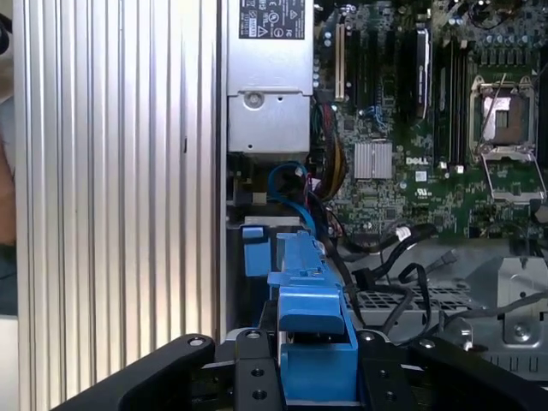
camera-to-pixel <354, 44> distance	392 millimeters
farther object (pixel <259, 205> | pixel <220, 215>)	Pixel <259, 205>
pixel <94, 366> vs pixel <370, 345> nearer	Pixel <370, 345>
